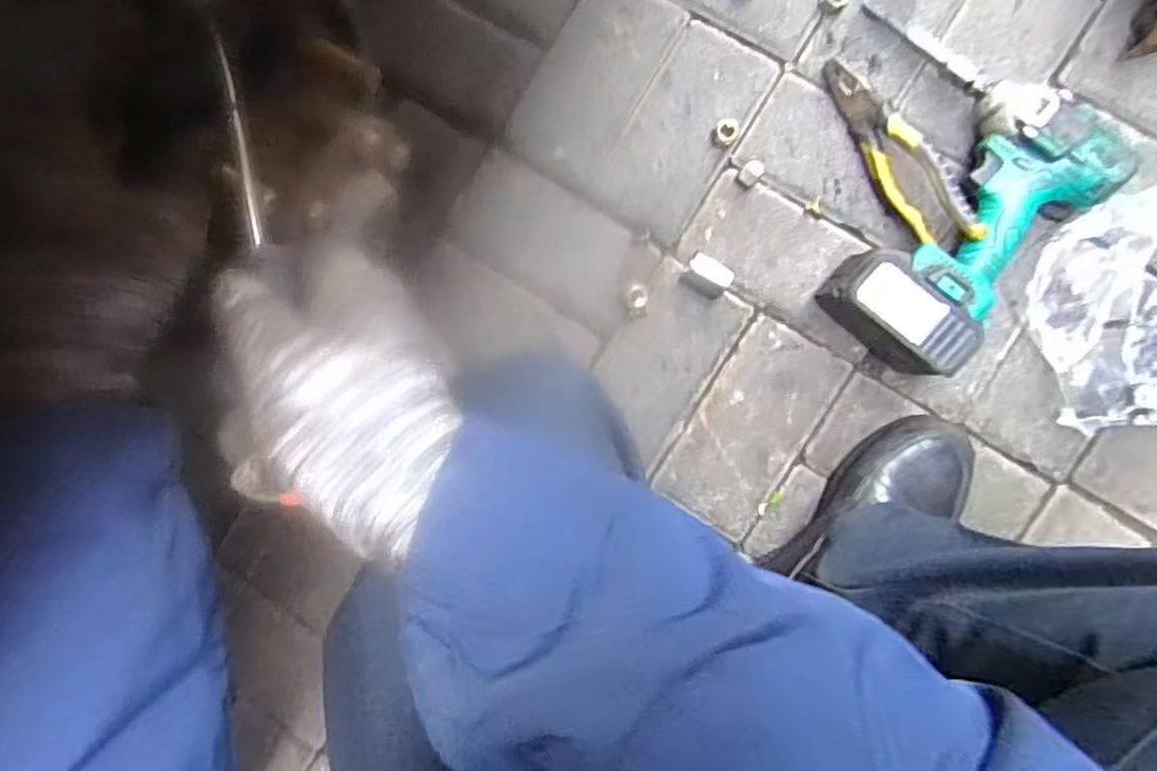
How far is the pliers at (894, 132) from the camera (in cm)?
62.4
